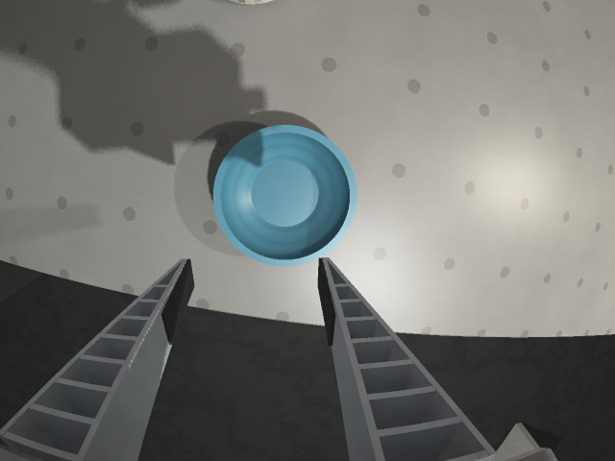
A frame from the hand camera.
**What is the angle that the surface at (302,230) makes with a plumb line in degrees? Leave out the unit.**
56

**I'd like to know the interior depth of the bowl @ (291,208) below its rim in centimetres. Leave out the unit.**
1.6

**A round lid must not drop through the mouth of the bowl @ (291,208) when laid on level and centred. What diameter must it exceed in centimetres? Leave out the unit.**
7.5

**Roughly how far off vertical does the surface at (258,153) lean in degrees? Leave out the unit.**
50

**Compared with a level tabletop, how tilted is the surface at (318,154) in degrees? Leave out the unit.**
43

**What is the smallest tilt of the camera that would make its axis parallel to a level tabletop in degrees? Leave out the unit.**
74

